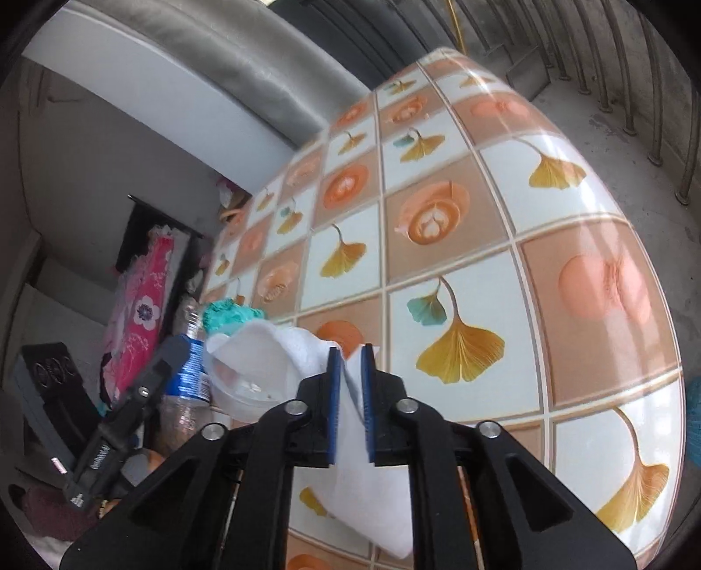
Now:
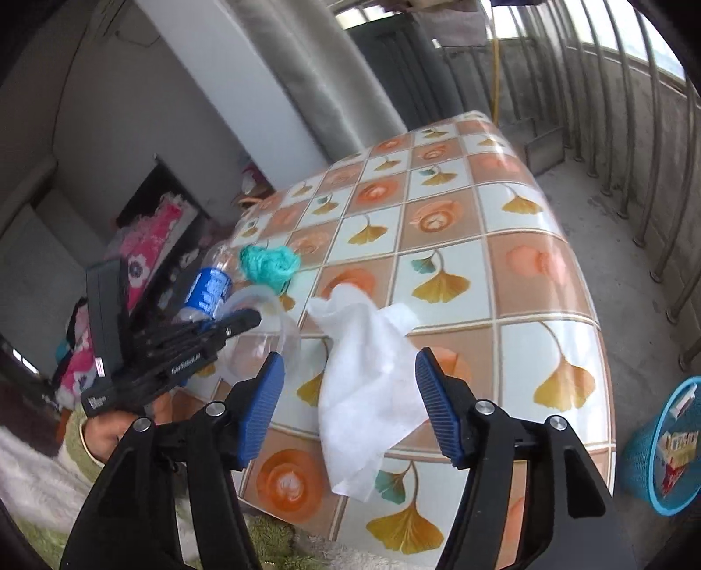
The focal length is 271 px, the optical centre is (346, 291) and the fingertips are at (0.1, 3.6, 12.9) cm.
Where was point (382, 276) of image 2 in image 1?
[371, 334]
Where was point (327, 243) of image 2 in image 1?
[297, 278]
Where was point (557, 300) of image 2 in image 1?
[635, 357]
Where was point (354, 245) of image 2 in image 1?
[328, 279]
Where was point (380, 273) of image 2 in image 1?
[368, 328]
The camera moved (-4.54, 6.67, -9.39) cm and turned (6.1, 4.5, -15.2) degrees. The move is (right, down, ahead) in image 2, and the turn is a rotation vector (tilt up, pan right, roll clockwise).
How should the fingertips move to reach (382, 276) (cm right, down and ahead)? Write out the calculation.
In image 1: (371, 334)
Lens distortion: small
Corrected for the turn = (371, 334) rotated by (-6.1, -4.5, 15.2) degrees = (334, 366)
Disparity in y = 366 - 276 = 90 px
Pixels from centre = 366 - 291 = 75 px
Depth = (focal length × move down - pixels from centre × move ahead) / disparity = (271 × 6.67 - 75 × (-9.39)) / 90 = (1807.57 - (-704.25)) / 90 = 2511.82 / 90 = 27.9 cm
Right of the camera = (x - centre x) × depth / focal length = (382 - 346) × 27.9 / 271 = 3.7 cm
Down from the camera = (y - centre y) × depth / focal length = (276 - 291) × 27.9 / 271 = -1.5 cm
Offset = (right, down, depth) - fingertips = (3.7, -1.5, 27.9) - (0.1, 3.6, 12.9) = (3.6, -5.1, 15.0) cm
If I closed now, would that point be between the fingertips? no
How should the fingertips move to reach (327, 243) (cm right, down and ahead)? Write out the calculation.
In image 1: (297, 278)
Lens distortion: small
Corrected for the turn = (297, 278) rotated by (-6.1, -4.5, 15.2) degrees = (276, 291)
Disparity in x = 276 - 327 = -51 px
Pixels from centre = 276 - 346 = -70 px
Depth = (focal length × move right - pixels from centre × move ahead) / disparity = (271 × (-4.54) - (-70) × (-9.39)) / (-51) = (-1230.34 - 657.3) / (-51) = -1887.64 / (-51) = 37.0 cm
Right of the camera = (x - centre x) × depth / focal length = (327 - 346) × 37.0 / 271 = -2.6 cm
Down from the camera = (y - centre y) × depth / focal length = (243 - 291) × 37.0 / 271 = -6.6 cm
Offset = (right, down, depth) - fingertips = (-2.6, -6.6, 37.0) - (0.1, 3.6, 12.9) = (-2.7, -10.2, 24.1) cm
If I closed now, would that point be between the fingertips? no
